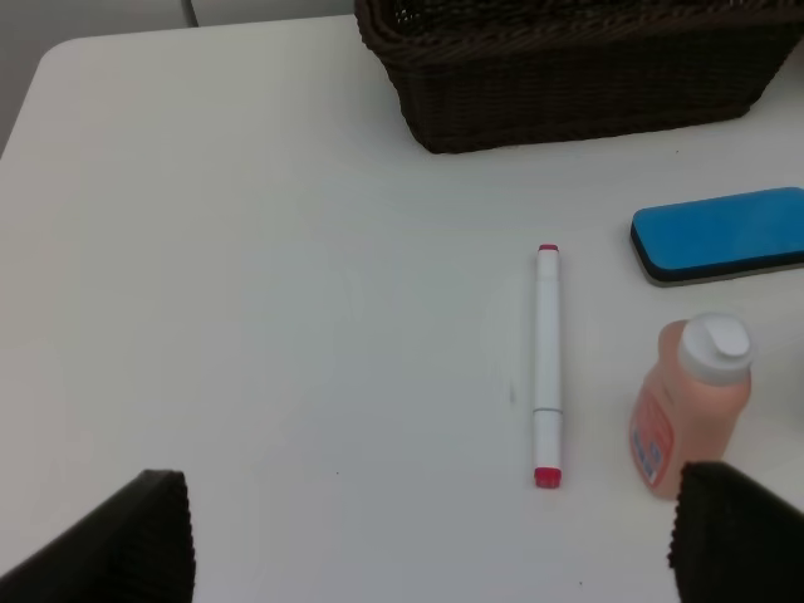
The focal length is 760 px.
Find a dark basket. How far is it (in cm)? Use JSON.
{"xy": [486, 74], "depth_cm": 45.7}
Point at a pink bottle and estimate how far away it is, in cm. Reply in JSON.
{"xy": [696, 390], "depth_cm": 30.2}
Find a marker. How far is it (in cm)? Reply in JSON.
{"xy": [548, 415], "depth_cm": 38.8}
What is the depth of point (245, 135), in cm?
55.8
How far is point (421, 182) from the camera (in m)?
0.52
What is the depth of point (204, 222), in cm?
50.4
